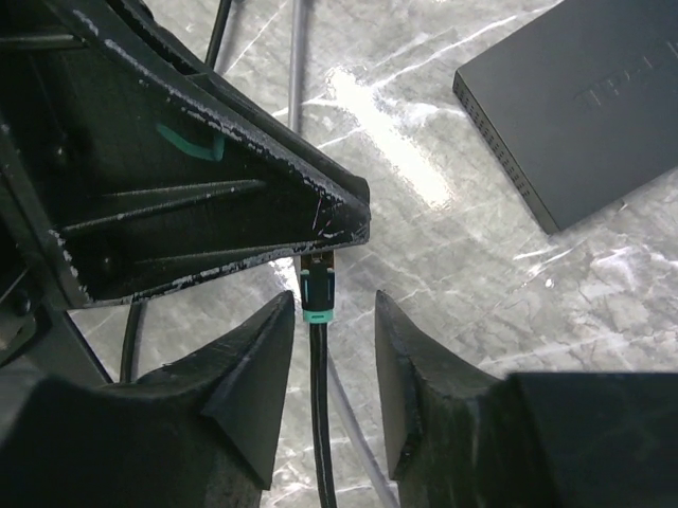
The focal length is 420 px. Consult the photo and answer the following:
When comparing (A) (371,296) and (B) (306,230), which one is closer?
(B) (306,230)

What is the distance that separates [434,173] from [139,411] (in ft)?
0.720

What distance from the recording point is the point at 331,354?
250 mm

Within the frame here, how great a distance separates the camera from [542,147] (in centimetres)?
20.8

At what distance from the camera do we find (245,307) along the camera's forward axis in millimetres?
259

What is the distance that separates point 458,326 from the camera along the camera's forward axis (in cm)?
23.7

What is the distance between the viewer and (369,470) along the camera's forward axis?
0.800 feet

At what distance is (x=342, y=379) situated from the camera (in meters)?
0.248

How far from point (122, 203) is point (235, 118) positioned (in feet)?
0.118

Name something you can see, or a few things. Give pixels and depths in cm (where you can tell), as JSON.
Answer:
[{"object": "black cable", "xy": [321, 423]}, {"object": "plug", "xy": [318, 288], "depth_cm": 14.3}, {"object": "switch", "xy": [583, 106], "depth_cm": 20.5}]

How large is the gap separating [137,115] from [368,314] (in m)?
0.175

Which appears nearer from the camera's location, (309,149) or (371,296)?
(309,149)

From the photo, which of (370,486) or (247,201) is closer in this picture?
(247,201)

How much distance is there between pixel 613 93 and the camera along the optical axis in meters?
0.203

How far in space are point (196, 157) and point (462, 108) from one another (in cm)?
17.9

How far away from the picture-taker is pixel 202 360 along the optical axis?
8.7 cm

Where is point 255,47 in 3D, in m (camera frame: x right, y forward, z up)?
(-0.057, 0.262, 0.130)

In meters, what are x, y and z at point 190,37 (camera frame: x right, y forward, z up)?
(-0.102, 0.270, 0.140)
